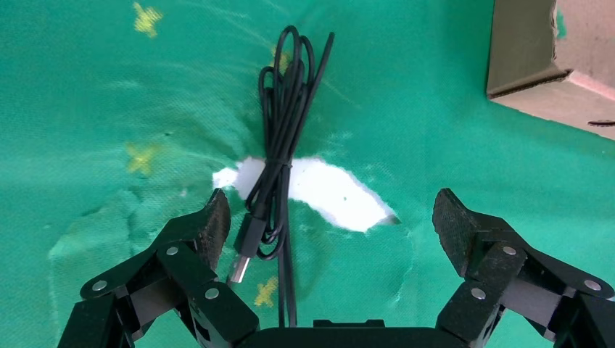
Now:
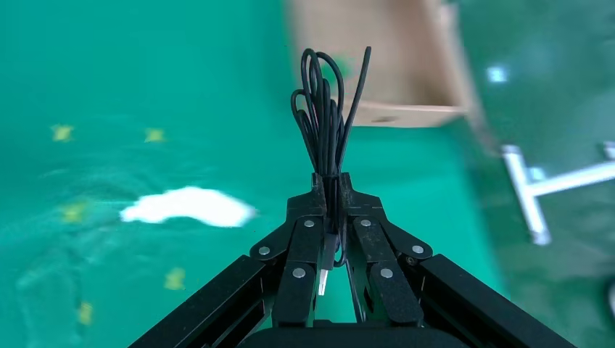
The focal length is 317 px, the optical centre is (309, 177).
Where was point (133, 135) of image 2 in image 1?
[244, 56]
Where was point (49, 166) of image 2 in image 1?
[119, 77]
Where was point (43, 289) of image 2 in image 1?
[88, 265]
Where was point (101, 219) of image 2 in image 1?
[183, 178]
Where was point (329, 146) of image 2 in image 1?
moved
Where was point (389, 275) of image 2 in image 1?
on the gripper
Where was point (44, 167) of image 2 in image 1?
[112, 78]
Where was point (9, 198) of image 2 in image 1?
[57, 115]
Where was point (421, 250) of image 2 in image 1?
on the gripper
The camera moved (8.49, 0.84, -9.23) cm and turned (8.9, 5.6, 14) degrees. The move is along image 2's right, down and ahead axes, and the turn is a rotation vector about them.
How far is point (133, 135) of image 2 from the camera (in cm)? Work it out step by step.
In image 1: (244, 56)
Lens distortion: small
Without the rotation = (244, 56) rotated by (-8.9, -5.6, -14) degrees = (193, 129)
Parallax in x = 193 - 133 = 60 px
Pixels from centre = 193 - 309 = -116 px
Depth = (focal length * move right - pixels from centre * move ahead) / parallax = (317 * 8.49 - (-116) * (-9.23)) / 60 = (2691.33 - 1070.68) / 60 = 1620.65 / 60 = 27.0 cm
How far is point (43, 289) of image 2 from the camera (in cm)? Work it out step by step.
In image 1: (88, 265)
Lens distortion: small
Without the rotation = (88, 265) rotated by (-8.9, -5.6, -14) degrees = (59, 395)
Parallax in y = 395 - 289 = 106 px
Pixels from centre = 395 - 177 = 218 px
Depth = (focal length * move down - pixels from centre * move ahead) / parallax = (317 * 0.84 - 218 * (-9.23)) / 106 = (266.28 - (-2012.14)) / 106 = 2278.42 / 106 = 21.5 cm
